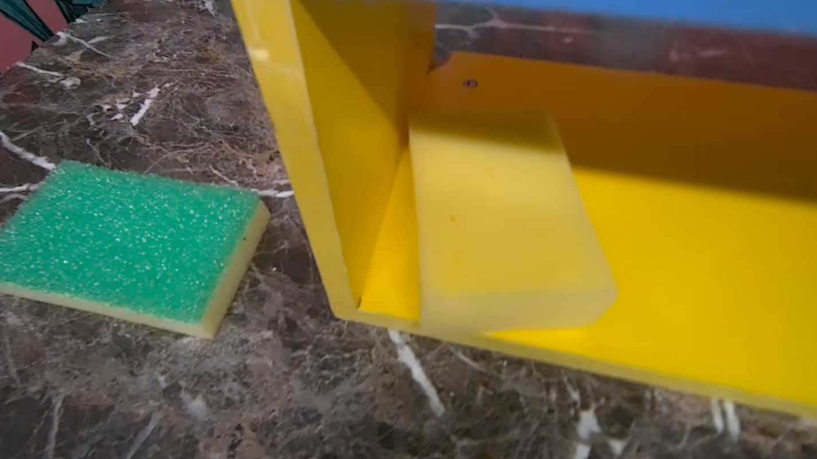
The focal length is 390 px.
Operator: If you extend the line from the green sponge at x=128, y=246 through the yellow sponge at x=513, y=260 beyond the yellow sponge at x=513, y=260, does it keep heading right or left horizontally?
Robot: right
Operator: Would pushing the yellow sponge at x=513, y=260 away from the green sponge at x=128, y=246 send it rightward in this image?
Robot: yes
